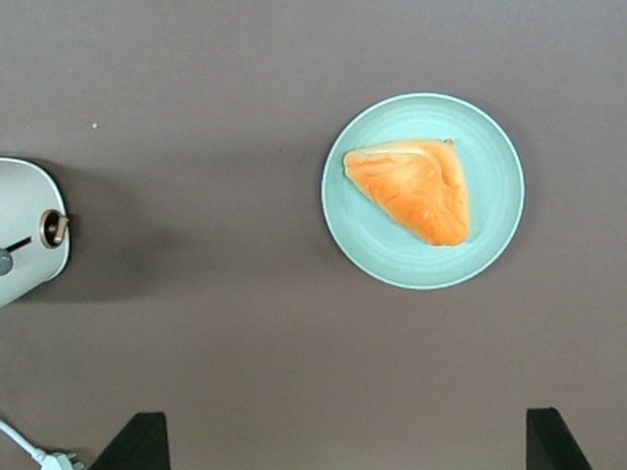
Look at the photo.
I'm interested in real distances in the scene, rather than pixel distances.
What's the as-the-crow-flies distance from the spot at 128,65 to the spot at 421,134? 11.9 inches
What's the as-the-crow-flies distance from the spot at 290,431 to the spot at 470,98? 16.8 inches
What's the as-the-crow-flies distance from the spot at 5,207 to the spot at 391,93? 14.6 inches
How far back from the lens is the spot at 391,93? 23.2 inches
What's the camera depth reading for the spot at 290,431? 28.5 inches
is the spot at 248,391 closer than 12 inches to the camera
Write 1 for yes and 0 for no. 0
Distance of the spot at 5,207 from camera < 58 inches? Write 1 for yes and 0 for no. 1
